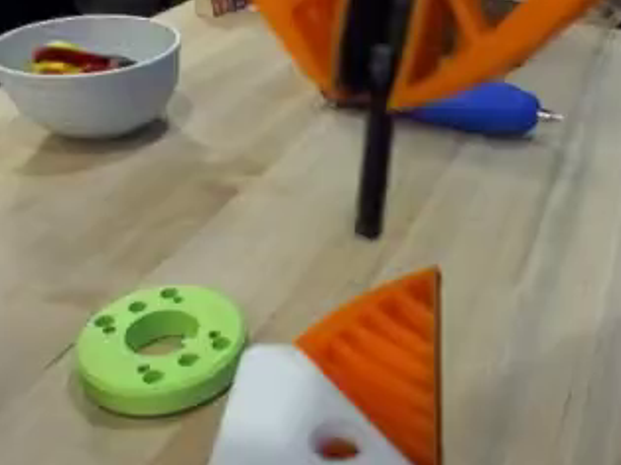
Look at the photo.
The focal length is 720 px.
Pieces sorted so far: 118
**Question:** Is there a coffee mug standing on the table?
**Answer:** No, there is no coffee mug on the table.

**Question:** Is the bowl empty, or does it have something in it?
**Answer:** The bowl has some colorful items in it.

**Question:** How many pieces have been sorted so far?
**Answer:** So far, 118 pieces have been sorted.

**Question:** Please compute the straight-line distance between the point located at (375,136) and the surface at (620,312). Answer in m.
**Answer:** 0.347

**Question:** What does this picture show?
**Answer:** It shows a light wooden tabletop with a green ring-shaped piece with holes, a pale bowl of colorful items and a blue object, seen past orange, white and black gripper parts.

